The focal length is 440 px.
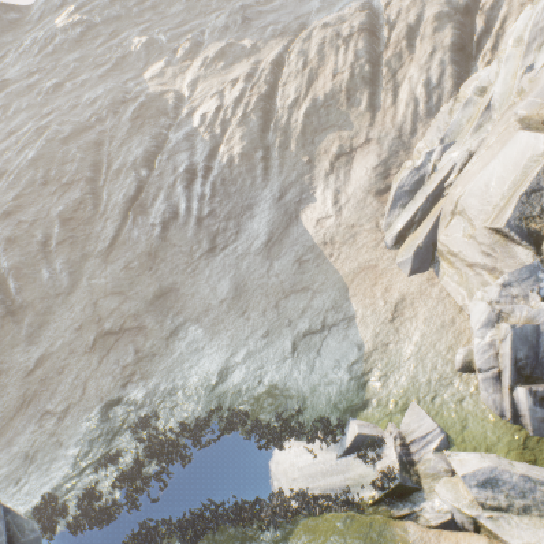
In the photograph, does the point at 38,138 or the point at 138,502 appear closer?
the point at 138,502

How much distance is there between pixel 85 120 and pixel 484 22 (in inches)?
1601

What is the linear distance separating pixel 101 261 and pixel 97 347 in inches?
315

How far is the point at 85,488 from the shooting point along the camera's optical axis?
19.6 meters

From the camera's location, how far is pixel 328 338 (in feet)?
66.5

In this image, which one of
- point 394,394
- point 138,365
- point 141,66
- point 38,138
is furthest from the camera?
point 141,66

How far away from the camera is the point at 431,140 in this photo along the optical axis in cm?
2441

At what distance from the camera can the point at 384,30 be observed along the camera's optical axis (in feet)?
110

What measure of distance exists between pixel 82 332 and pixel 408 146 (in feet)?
75.5

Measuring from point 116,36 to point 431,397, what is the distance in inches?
2895

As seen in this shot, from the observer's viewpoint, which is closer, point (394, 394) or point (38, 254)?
point (394, 394)

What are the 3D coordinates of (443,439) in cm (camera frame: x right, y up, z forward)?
(538, -512, 1403)

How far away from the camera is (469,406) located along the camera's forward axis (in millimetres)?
14551

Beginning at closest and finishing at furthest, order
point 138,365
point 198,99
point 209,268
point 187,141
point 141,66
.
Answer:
point 138,365, point 209,268, point 187,141, point 198,99, point 141,66

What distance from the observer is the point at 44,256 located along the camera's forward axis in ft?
111

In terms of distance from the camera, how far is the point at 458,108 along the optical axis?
23971mm

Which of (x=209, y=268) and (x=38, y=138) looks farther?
(x=38, y=138)

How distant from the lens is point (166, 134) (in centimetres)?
4076

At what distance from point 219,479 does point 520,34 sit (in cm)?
2411

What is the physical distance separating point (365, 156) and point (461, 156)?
758 centimetres

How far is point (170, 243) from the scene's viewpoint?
3090 cm

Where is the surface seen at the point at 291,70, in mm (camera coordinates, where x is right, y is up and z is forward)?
(1792, 18055, 37102)

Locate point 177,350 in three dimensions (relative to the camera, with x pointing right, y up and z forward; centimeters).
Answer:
(-504, -406, 2450)
